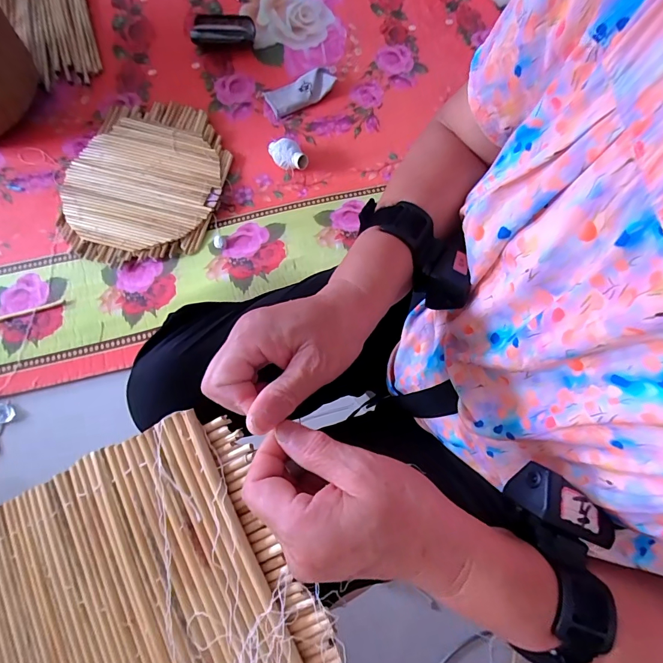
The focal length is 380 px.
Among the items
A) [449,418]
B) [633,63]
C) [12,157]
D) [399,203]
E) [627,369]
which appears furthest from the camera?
[12,157]

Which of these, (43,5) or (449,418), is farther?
(43,5)

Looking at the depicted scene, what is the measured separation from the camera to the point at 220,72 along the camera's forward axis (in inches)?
36.83

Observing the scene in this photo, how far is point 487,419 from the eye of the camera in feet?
0.959

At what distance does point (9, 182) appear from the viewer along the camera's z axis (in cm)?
86.6

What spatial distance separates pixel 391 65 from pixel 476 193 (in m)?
0.849

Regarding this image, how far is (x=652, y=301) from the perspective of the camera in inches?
6.61

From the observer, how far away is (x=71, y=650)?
0.317 meters

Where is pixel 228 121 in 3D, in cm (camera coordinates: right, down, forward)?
(-23.6, -48.1, 88.7)

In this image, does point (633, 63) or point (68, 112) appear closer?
point (633, 63)

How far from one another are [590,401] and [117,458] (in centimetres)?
35.4

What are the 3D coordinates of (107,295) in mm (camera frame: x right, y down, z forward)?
(-446, -72, 778)

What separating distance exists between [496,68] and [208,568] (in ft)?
1.365

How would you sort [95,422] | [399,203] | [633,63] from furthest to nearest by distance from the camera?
[95,422]
[399,203]
[633,63]

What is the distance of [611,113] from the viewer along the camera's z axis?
181mm

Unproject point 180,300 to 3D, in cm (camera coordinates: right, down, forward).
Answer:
(-29.1, -6.0, 75.3)

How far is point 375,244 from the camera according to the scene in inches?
11.32

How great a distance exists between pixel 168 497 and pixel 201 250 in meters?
0.587

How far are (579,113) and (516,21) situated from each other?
8.6 centimetres

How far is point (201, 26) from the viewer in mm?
894

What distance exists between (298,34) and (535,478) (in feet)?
3.783

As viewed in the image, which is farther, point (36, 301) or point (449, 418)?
point (36, 301)

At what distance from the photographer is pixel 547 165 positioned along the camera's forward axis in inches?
8.51
